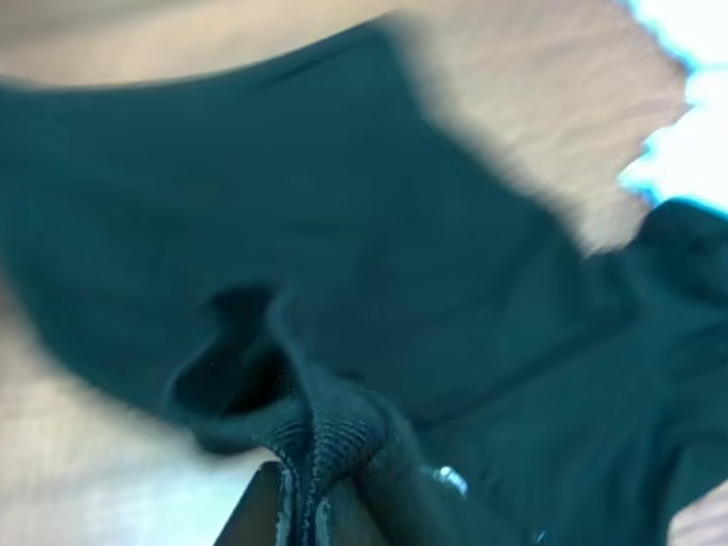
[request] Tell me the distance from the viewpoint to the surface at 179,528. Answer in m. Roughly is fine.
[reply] 0.40 m.
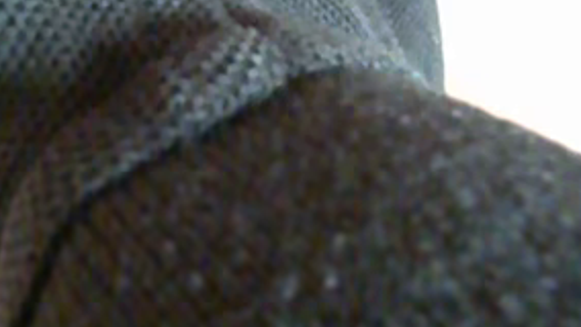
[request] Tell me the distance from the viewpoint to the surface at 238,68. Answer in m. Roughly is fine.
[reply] 0.07 m.
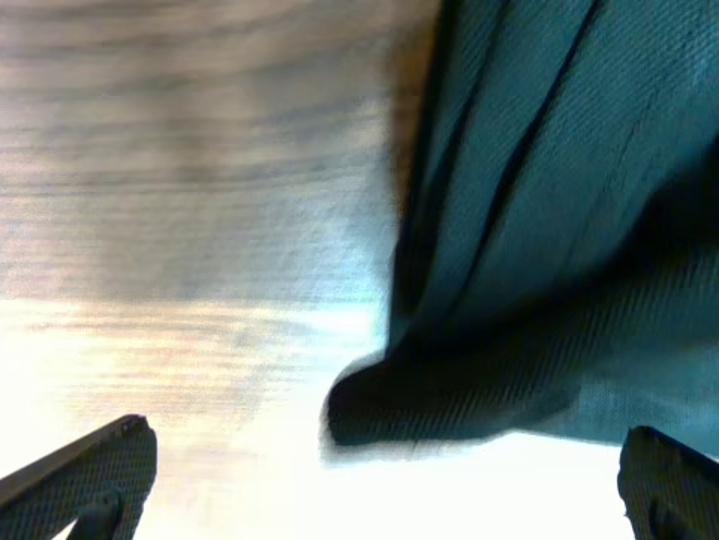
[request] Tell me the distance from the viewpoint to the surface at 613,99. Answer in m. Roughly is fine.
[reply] 0.09 m.
